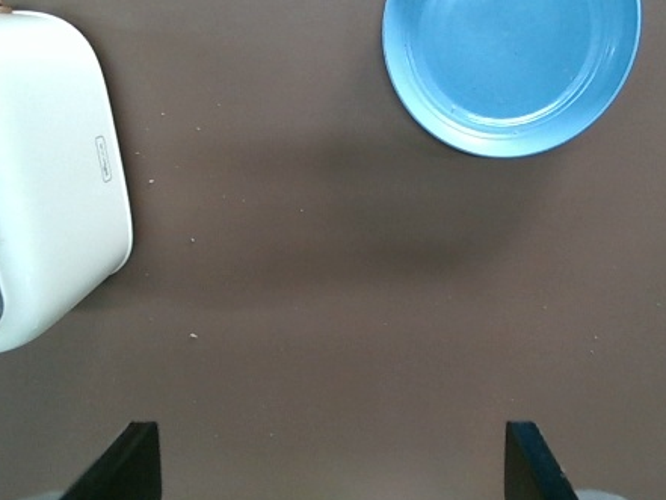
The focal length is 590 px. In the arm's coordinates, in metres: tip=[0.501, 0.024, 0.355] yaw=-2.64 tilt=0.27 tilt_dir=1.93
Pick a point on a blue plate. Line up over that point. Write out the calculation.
Blue plate: pixel (512, 12)
Going straight down, the gripper lands at: (375, 136)
Gap right in the picture ≈ 0.112 m
Gap up in the picture ≈ 0.100 m
Picture right, in the arm's axes = (cos(yaw), sin(yaw)) = (cos(-2.64), sin(-2.64)) = (-0.877, -0.481)
Picture up, in the arm's axes = (-sin(yaw), cos(yaw)) = (0.481, -0.877)
Move = gap right × picture right + gap up × picture up = 0.112 × (-0.877, -0.481) + 0.100 × (0.481, -0.877) = (-0.050, -0.142) m
Goal = tip + move = (0.501, 0.024) + (-0.050, -0.142) = (0.451, -0.118) m
Length of the move = √((-0.050)² + (-0.142)²) = 0.151 m
Lined up before moving (within 0.02 m)? 0.151 ≥ 0.02, so no
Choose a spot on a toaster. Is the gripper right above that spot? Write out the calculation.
Toaster: pixel (2, 153)
Going straight down, the gripper lands at: (375, 136)
Gap right in the picture ≈ -0.226 m
Gap up in the picture ≈ 0.029 m, ignoring height (the point only appears below the landing spot because of the viewpoint)
Picture right, in the arm's axes = (cos(yaw), sin(yaw)) = (cos(-2.64), sin(-2.64)) = (-0.877, -0.481)
Picture up, in the arm's axes = (-sin(yaw), cos(yaw)) = (0.481, -0.877)
Move = gap right × picture right + gap up × picture up = -0.226 × (-0.877, -0.481) + 0.029 × (0.481, -0.877) = (0.212, 0.083) m
Goal = tip + move = (0.501, 0.024) + (0.212, 0.083) = (0.713, 0.107) m
Length of the move = √(0.212² + 0.083²) = 0.228 m
Lined up (within 0.02 m)? 0.228 ≥ 0.02, so no
